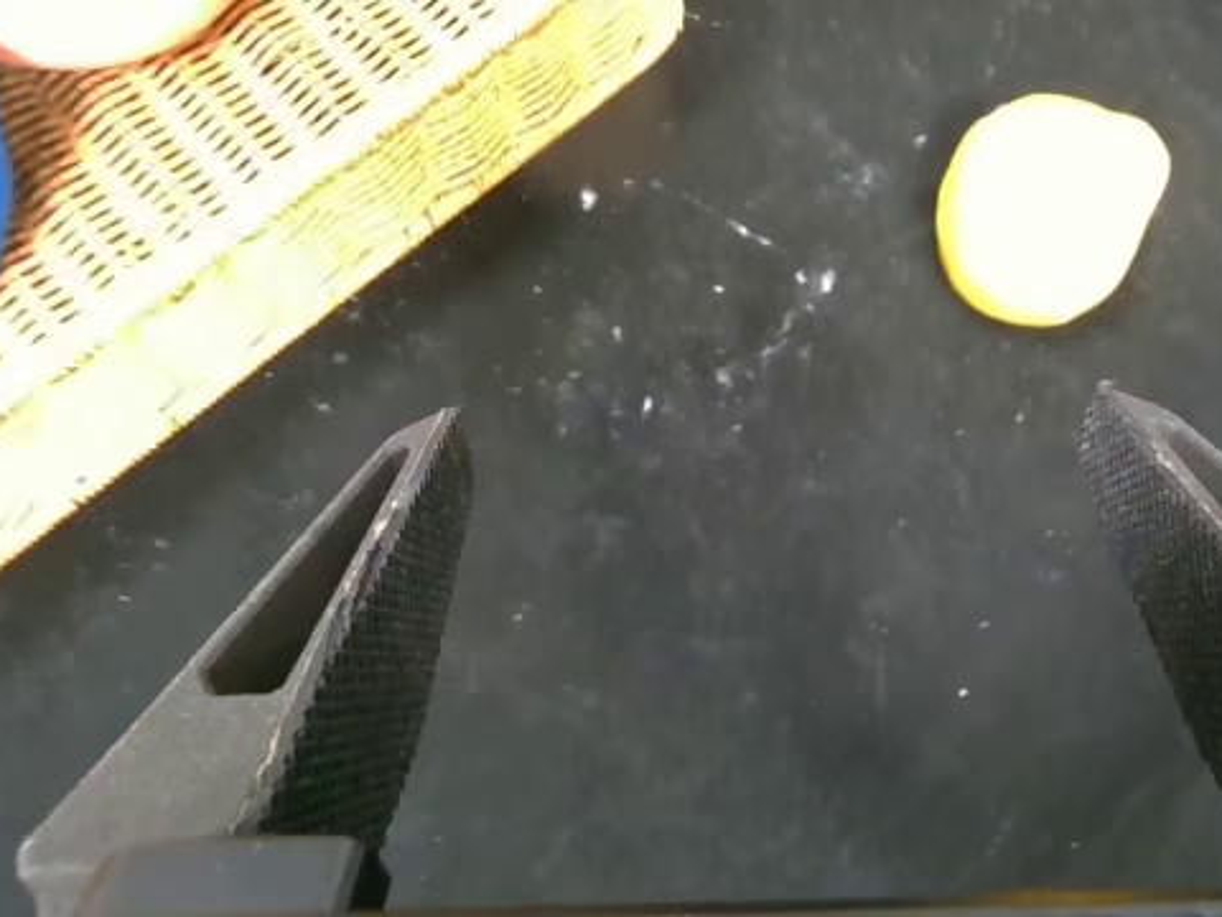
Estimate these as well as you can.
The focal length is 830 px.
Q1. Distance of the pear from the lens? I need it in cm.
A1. 25.8 cm

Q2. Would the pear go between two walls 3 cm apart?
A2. No

